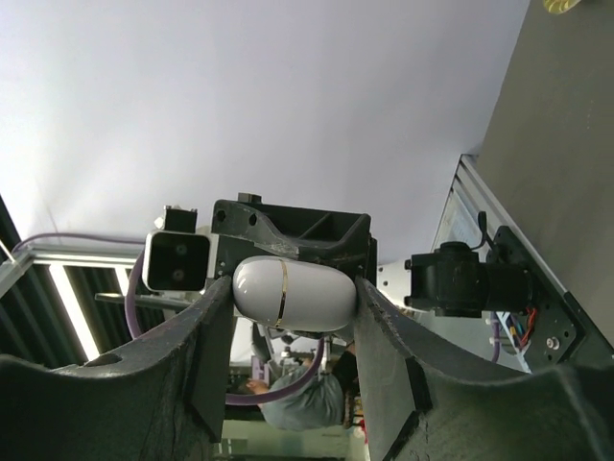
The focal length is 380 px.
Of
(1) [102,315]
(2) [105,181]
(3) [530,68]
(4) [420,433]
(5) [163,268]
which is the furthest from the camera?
(1) [102,315]

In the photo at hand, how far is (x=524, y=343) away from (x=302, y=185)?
0.459 meters

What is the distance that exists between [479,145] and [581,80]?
0.287 m

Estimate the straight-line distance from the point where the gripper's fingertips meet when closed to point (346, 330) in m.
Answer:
0.049

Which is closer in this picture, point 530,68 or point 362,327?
point 362,327

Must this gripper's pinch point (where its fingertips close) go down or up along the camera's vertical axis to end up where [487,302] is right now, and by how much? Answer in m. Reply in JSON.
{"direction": "down", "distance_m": 0.063}

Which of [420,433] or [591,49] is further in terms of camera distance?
[591,49]

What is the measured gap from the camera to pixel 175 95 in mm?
642

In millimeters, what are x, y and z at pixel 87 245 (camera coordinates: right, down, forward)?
(-495, 26, 843)

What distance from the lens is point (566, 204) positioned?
16.60 inches

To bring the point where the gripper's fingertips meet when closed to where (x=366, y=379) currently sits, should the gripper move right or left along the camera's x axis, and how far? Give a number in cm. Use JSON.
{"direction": "right", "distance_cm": 2.2}

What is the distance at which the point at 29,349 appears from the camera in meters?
2.586

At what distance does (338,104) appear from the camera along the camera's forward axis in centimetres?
65.0

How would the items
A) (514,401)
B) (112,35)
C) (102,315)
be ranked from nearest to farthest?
1. (514,401)
2. (112,35)
3. (102,315)

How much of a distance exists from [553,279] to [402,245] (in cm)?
40.4

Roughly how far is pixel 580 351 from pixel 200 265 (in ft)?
1.291

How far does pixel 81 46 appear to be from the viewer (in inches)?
23.49

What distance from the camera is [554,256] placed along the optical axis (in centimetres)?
43.8

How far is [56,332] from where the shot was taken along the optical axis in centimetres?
269.2

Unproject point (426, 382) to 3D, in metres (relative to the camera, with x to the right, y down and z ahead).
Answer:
(0.020, 0.025, 0.062)

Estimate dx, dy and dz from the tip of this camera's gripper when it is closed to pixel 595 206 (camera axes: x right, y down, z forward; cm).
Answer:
(29.8, -4.8, 23.0)

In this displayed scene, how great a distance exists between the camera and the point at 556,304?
0.413 metres

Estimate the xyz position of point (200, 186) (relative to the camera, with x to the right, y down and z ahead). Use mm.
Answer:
(-213, -93, 748)

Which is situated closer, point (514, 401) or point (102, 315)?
point (514, 401)

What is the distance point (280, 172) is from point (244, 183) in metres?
0.077

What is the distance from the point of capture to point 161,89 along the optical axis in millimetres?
636

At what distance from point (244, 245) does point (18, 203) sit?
77.9 cm
